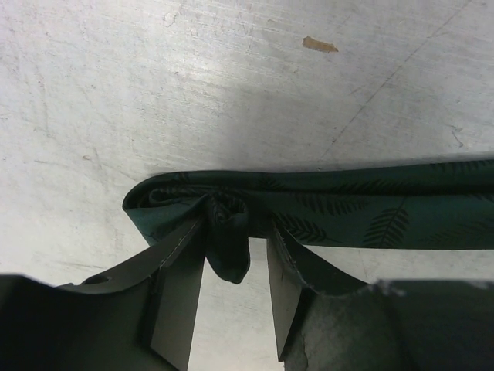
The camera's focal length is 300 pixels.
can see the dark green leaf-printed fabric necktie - Yes.
